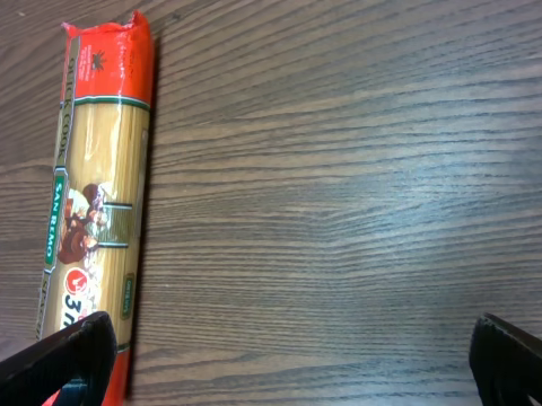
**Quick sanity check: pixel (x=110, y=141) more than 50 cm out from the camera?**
No.

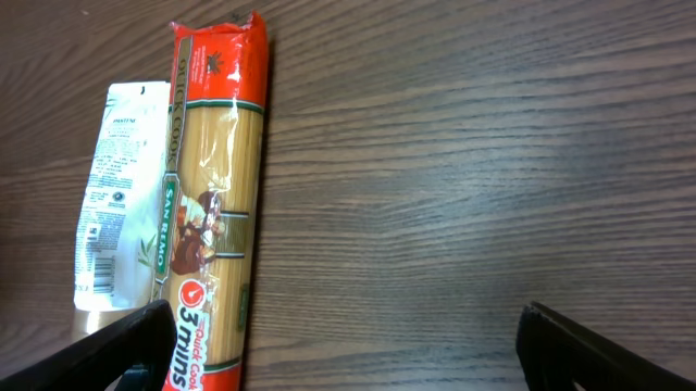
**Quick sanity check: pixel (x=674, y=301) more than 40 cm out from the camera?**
No.

